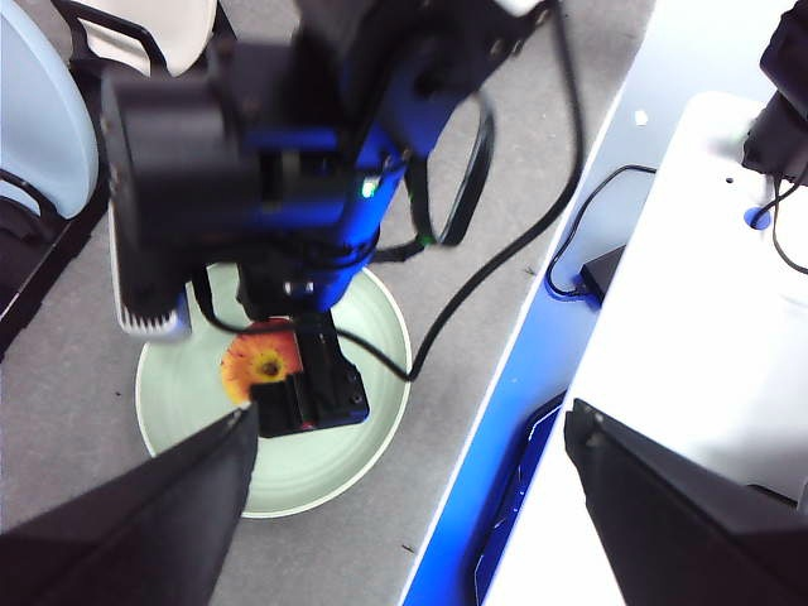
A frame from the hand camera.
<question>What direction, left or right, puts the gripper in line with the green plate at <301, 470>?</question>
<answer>left</answer>
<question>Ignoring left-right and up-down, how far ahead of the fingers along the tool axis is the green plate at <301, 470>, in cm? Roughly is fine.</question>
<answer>22</answer>
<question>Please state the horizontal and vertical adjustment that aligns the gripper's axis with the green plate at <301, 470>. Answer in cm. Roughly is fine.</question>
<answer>left 8, then down 18</answer>
